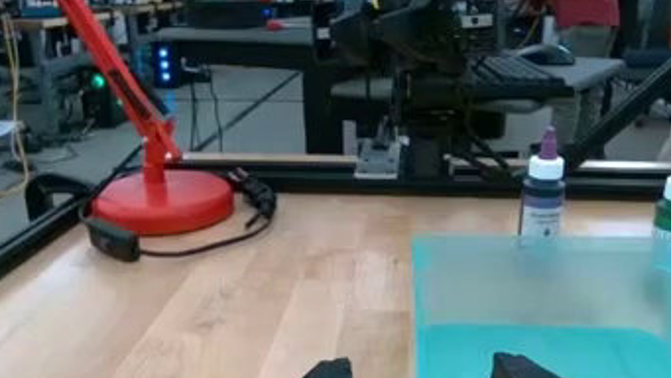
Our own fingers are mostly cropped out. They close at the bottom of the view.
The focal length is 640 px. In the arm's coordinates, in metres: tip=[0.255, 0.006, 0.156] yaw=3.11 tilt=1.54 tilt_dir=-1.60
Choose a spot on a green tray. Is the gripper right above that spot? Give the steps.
Green tray: at (648, 373)
Going straight down, the gripper lands: below the picture
Error right in the picture ≈ 0.174 m
Error up in the picture ≈ 0.255 m
Picture right, in the arm's axes = (cos(yaw), sin(yaw)) = (cos(3.11), sin(3.11)) = (-1.000, 0.032)
Picture up, in the arm's axes = (-sin(yaw), cos(yaw)) = (-0.032, -1.000)
Move = error right * picture right + error up * picture up = 0.174 * (-1.000, 0.032) + 0.255 * (-0.032, -1.000) = (-0.182, -0.249) m
Target = tip + move = (0.255, 0.006) + (-0.182, -0.249) = (0.073, -0.243) m
Length of the move = sqrt((-0.182)^2 + (-0.249)^2) = 0.308 m
Lined up (within 0.02 m)? 0.308 >= 0.02, so no
